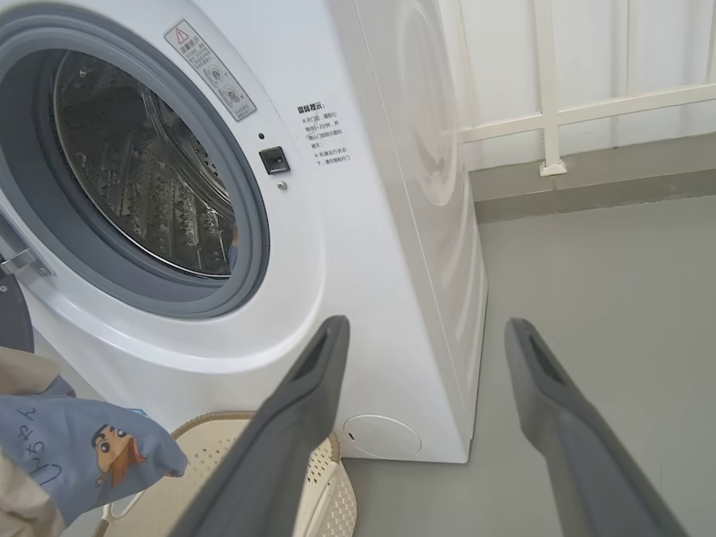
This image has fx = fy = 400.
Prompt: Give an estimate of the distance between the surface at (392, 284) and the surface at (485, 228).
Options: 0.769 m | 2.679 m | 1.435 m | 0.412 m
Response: 0.769 m

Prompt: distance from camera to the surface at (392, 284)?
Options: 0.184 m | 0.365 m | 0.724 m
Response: 0.365 m

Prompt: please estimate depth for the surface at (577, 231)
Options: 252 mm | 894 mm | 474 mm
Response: 894 mm

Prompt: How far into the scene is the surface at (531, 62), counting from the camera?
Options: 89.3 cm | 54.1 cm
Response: 89.3 cm

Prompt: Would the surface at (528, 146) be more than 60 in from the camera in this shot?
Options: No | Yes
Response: No

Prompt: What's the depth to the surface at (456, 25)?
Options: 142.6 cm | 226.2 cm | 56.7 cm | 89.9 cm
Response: 89.9 cm

